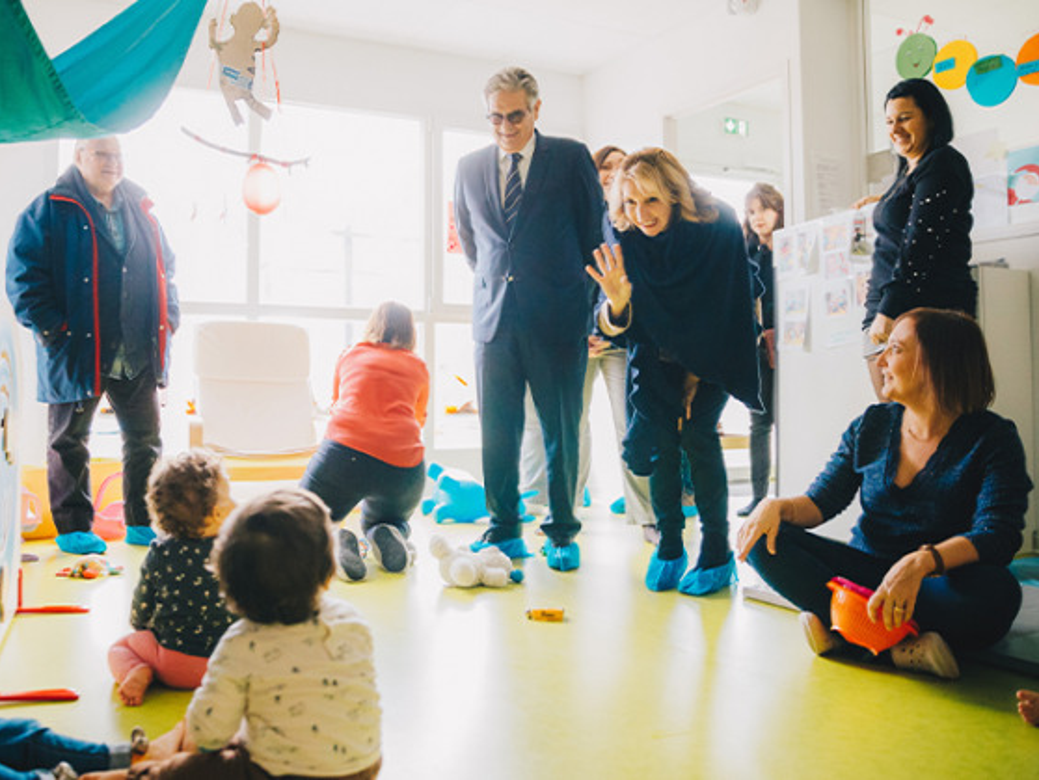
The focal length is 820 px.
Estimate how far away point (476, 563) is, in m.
2.303
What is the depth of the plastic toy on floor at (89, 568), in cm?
245.1
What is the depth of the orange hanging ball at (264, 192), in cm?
388.7
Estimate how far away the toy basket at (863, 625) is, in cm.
159.0
